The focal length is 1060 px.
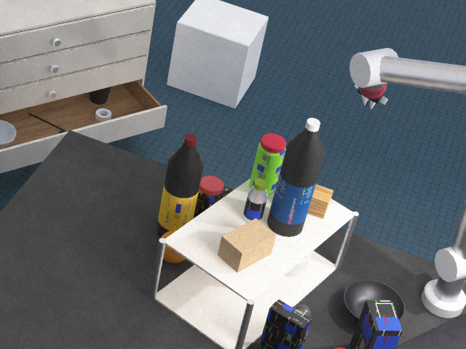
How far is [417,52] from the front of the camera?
16.016 ft

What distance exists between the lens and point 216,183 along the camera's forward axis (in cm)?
270.5

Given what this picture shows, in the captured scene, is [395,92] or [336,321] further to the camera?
[395,92]

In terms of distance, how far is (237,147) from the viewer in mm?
4097

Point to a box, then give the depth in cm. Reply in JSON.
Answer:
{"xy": [377, 326], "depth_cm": 237.5}

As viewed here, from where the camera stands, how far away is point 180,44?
419.7 centimetres

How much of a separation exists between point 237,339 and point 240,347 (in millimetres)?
24

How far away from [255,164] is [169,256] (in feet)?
1.02

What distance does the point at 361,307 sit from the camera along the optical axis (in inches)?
103.48

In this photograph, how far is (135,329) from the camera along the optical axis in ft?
8.05

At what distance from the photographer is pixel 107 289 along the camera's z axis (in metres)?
2.53

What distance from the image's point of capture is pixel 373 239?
382.3 centimetres

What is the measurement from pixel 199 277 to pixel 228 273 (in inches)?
9.88

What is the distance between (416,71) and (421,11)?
285.7cm

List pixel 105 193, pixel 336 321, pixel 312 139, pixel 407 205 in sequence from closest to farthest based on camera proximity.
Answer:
pixel 312 139 < pixel 336 321 < pixel 105 193 < pixel 407 205

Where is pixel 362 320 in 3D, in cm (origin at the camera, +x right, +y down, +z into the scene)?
(30.0, 33.9, 245.4)

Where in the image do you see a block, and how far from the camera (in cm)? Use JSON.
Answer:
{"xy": [320, 201], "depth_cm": 254.4}

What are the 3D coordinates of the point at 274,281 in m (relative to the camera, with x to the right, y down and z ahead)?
(0.093, 0.240, 2.379)
